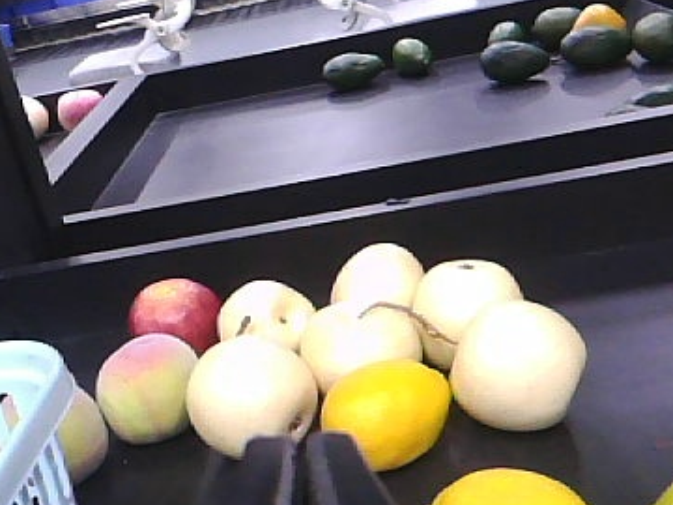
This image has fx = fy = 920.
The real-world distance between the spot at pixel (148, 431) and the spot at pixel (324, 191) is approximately 34.5 centimetres.
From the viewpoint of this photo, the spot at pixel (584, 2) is 151.9 centimetres away.
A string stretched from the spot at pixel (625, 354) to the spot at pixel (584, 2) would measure 100.6 centimetres.
